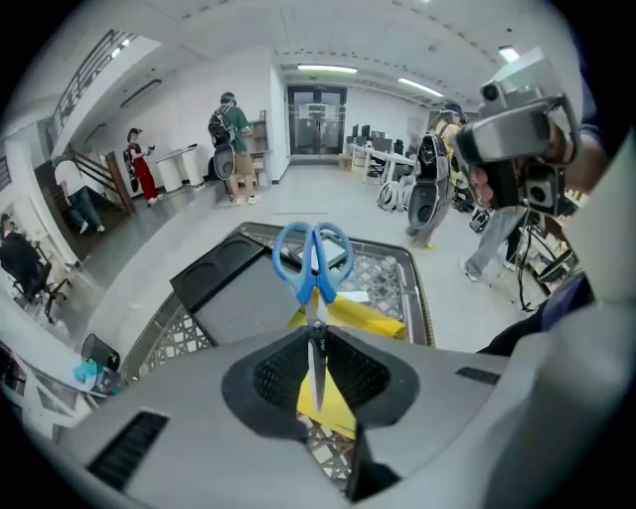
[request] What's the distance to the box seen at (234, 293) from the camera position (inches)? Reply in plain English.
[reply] Depth: 9.8 inches.
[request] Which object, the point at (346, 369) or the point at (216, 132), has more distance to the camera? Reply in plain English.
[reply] I think the point at (216, 132).
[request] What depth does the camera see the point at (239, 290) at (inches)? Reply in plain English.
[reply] About 10.0 inches.
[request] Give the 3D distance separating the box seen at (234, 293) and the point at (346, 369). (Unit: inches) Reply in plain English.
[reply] Straight line: 9.5 inches.
